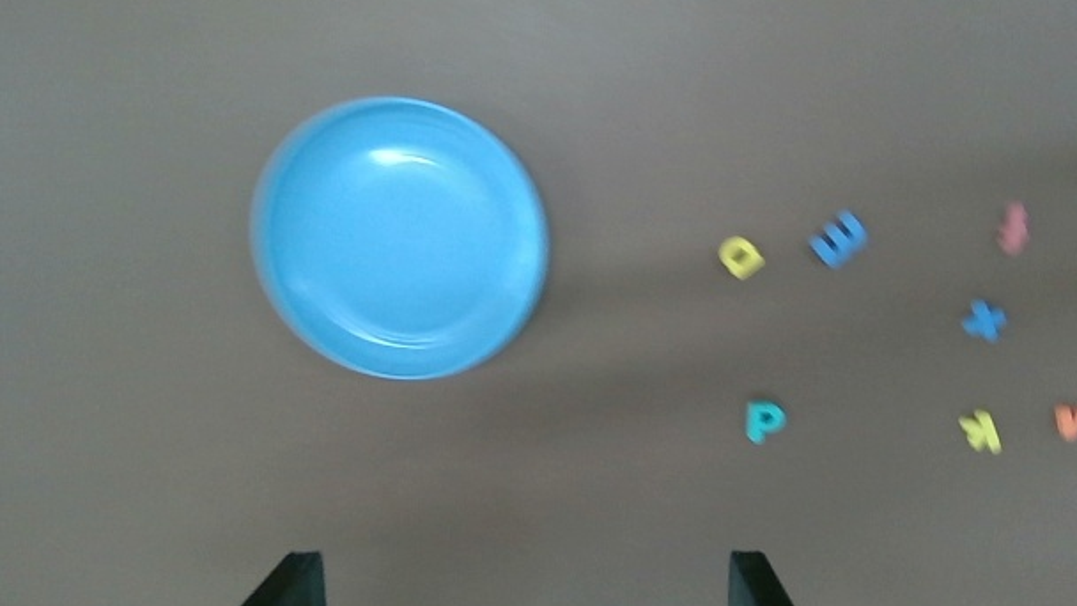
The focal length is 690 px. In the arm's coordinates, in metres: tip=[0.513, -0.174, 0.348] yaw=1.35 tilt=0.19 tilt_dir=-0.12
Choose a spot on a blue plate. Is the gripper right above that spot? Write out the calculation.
Blue plate: pixel (399, 227)
Spot straight below the gripper: (548, 260)
Error right in the image ≈ -0.107 m
Error up in the image ≈ 0.027 m
Image right, in the arm's axes = (cos(yaw), sin(yaw)) = (cos(1.35), sin(1.35)) = (0.219, 0.976)
Image up, in the arm's axes = (-sin(yaw), cos(yaw)) = (-0.976, 0.219)
Move = error right × image right + error up × image up = -0.107 × (0.219, 0.976) + 0.027 × (-0.976, 0.219) = (-0.050, -0.099) m
Target = tip + move = (0.513, -0.174) + (-0.050, -0.099) = (0.463, -0.273) m
Length of the move = √((-0.050)² + (-0.099)²) = 0.111 m
Lined up (within 0.02 m)? 0.111 ≥ 0.02, so no
